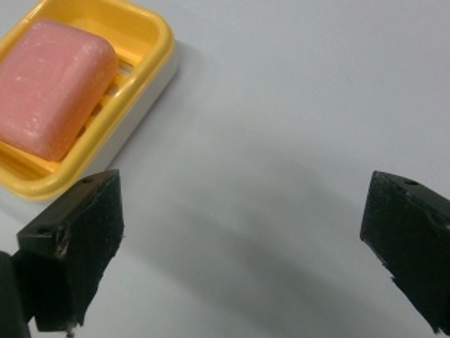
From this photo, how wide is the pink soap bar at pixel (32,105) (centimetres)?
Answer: It's about 6 cm across.
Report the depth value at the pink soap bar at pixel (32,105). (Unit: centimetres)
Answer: Approximately 16 cm.
